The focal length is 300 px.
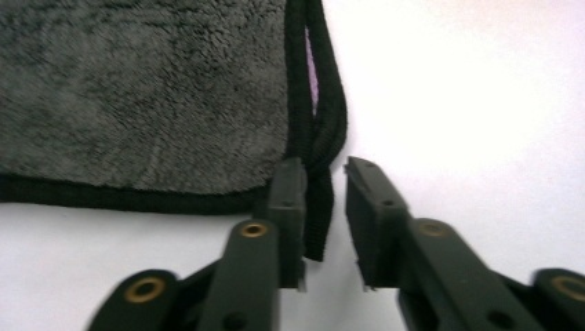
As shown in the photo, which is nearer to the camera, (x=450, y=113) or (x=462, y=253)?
(x=462, y=253)

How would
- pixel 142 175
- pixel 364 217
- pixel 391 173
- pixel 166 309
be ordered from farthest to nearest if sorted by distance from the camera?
pixel 391 173 → pixel 142 175 → pixel 364 217 → pixel 166 309

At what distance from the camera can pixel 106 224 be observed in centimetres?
11.8

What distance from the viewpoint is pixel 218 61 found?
0.120m

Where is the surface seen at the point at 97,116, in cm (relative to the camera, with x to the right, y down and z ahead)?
(-7.4, -1.9, 11.2)

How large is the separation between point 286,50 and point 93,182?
0.088 m

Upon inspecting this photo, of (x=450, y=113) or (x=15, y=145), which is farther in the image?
(x=450, y=113)

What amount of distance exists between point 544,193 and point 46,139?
199mm

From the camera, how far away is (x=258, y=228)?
0.069 m

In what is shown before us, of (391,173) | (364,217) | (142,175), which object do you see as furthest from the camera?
(391,173)

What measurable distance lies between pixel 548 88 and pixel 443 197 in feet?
0.268

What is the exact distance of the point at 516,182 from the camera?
0.128 metres

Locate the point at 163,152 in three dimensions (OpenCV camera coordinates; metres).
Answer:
(-0.047, -0.005, 0.108)

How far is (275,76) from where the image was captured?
0.118m

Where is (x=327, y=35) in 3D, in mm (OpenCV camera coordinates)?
(16, -60, 138)

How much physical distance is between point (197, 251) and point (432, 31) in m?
0.155

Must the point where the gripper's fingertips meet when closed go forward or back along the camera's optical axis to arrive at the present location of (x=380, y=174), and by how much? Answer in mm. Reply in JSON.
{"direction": "back", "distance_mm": 27}

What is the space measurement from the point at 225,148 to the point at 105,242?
61 mm

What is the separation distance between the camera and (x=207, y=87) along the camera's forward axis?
11.6 cm

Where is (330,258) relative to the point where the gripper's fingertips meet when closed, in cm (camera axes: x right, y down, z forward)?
(0.5, 2.8, 0.2)

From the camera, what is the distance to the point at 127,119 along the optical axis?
112 millimetres

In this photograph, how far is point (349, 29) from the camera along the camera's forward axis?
15.3 centimetres

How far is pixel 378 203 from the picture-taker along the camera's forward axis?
0.236 feet

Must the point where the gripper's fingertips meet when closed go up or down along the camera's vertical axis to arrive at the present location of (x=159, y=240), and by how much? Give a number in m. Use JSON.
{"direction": "down", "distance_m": 0.022}

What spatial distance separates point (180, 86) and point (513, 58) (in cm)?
16.1

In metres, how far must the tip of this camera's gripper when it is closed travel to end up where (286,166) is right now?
0.027

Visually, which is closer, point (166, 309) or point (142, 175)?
point (166, 309)
